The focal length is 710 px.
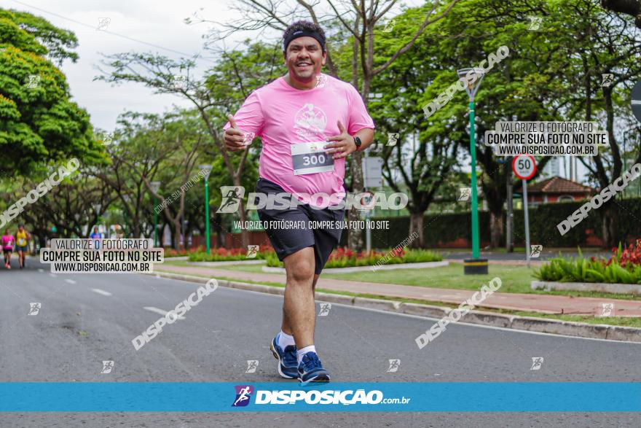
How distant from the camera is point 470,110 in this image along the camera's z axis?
1559 cm

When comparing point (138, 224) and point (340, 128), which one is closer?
point (340, 128)

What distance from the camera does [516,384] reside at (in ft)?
15.3

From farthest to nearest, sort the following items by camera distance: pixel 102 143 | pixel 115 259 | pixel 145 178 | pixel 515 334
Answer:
1. pixel 145 178
2. pixel 102 143
3. pixel 115 259
4. pixel 515 334

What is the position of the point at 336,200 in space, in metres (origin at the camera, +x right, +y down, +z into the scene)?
(0.11, -0.08, 4.55)

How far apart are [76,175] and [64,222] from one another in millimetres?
18773

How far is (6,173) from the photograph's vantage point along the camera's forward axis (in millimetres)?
29203

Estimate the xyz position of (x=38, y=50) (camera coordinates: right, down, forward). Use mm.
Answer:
(-11598, -6705, 29125)

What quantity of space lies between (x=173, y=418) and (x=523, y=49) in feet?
84.4

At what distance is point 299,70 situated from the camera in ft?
14.3

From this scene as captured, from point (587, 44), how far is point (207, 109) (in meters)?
17.9

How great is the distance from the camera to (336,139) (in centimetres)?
436

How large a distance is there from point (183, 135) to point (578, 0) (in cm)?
2344

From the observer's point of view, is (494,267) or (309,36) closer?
(309,36)

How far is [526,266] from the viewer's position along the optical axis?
17.8 m

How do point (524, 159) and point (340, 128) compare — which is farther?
point (524, 159)

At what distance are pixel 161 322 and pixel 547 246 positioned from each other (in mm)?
27706

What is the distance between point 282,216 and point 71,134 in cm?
2539

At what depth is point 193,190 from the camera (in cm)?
5291

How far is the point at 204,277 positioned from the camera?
62.3ft

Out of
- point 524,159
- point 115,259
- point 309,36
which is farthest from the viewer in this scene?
point 115,259

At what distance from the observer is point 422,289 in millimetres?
12375

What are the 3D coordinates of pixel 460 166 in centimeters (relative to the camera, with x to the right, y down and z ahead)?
(693, -234, 3503)
